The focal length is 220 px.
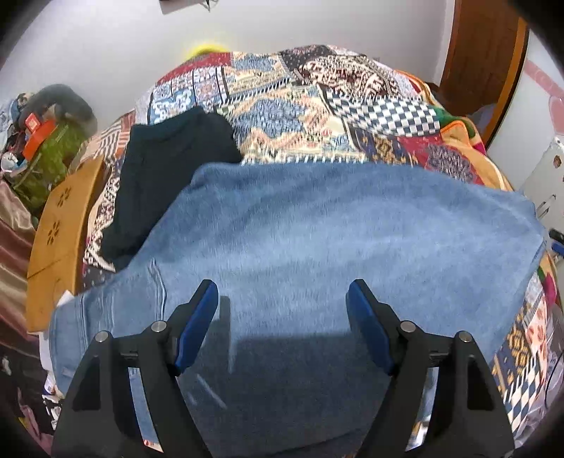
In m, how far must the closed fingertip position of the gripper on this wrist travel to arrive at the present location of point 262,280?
0.015

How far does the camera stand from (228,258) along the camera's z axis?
152 millimetres

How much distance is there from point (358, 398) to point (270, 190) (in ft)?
0.544

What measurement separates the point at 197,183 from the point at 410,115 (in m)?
0.399

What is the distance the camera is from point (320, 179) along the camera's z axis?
0.190 m

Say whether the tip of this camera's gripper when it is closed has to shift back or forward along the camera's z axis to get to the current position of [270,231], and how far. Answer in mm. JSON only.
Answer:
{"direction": "forward", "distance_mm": 32}

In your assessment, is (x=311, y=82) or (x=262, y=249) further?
(x=311, y=82)

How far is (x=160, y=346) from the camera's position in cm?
6.0

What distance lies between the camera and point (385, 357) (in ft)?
0.200

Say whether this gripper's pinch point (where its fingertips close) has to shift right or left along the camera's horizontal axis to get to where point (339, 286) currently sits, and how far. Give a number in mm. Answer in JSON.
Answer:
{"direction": "right", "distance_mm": 35}

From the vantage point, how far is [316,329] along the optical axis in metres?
0.113

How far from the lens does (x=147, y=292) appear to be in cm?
15.5

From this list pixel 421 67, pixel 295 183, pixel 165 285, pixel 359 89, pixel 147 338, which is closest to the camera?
pixel 147 338

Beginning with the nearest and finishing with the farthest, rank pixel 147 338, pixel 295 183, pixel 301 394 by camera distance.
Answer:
1. pixel 147 338
2. pixel 301 394
3. pixel 295 183

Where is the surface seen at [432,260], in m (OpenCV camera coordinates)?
(0.109, 0.024, 0.131)

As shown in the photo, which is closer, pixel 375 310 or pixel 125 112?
pixel 375 310

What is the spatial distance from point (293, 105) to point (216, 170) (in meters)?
0.187

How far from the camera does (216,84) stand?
0.430 meters

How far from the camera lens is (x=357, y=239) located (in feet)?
0.492

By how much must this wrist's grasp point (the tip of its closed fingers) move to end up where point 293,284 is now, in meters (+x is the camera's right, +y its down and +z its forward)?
(0.007, 0.001, 0.002)

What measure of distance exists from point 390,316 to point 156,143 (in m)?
0.437

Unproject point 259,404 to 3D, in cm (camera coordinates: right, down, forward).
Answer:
(-1.3, 9.6, 9.0)

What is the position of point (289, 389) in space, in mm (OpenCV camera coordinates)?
(4, 87, 93)

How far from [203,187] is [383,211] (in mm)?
159

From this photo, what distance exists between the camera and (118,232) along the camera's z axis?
9.47 inches

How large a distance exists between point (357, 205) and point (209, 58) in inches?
25.21

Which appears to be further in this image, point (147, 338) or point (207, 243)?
point (207, 243)
